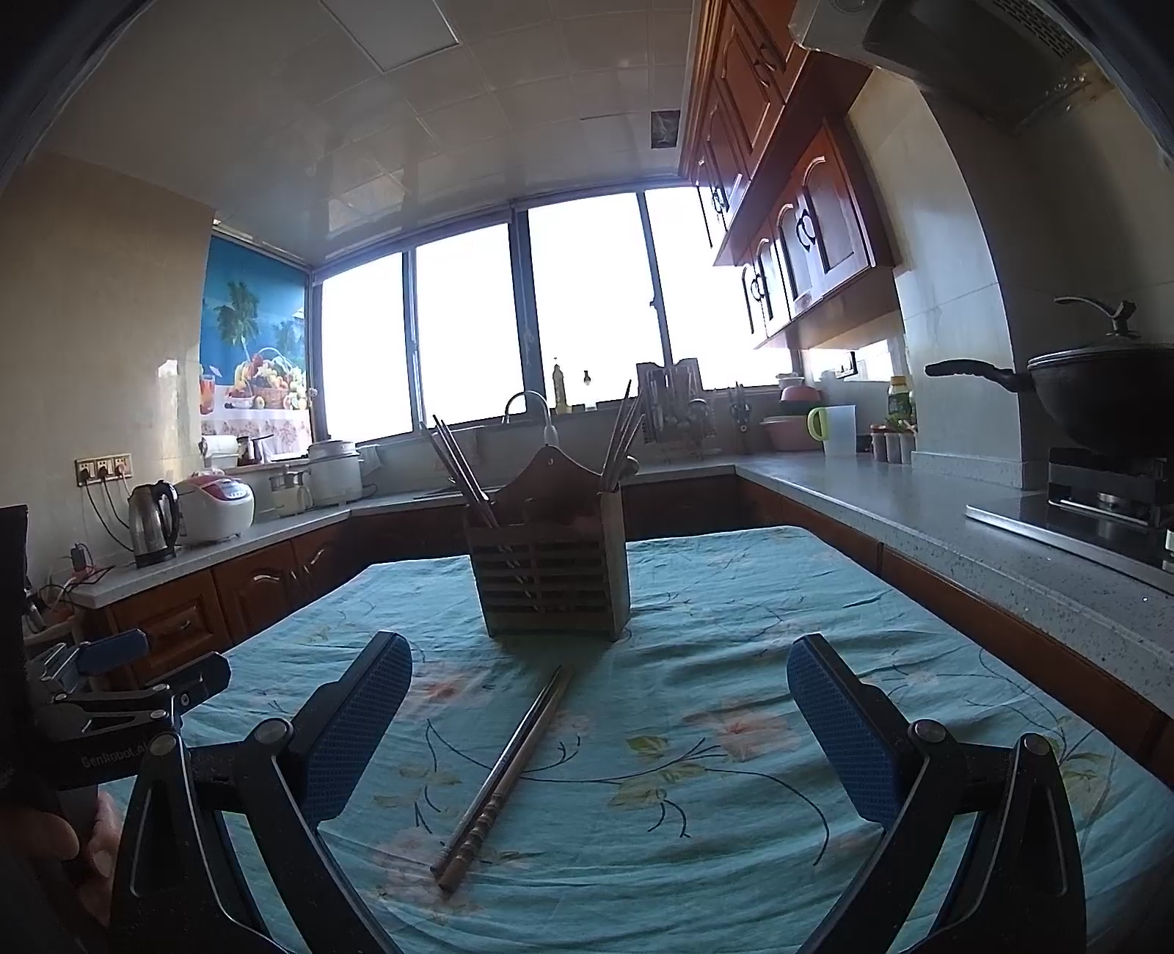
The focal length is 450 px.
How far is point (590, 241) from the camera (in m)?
2.06
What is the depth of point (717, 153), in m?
1.32
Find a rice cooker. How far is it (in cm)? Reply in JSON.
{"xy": [213, 501], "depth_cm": 100.3}
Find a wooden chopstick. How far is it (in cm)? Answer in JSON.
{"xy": [475, 839], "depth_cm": 17.5}
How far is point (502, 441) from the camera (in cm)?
202.9
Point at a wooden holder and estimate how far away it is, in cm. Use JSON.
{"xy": [552, 568], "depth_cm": 42.1}
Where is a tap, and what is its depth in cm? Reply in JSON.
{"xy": [548, 432], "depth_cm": 186.4}
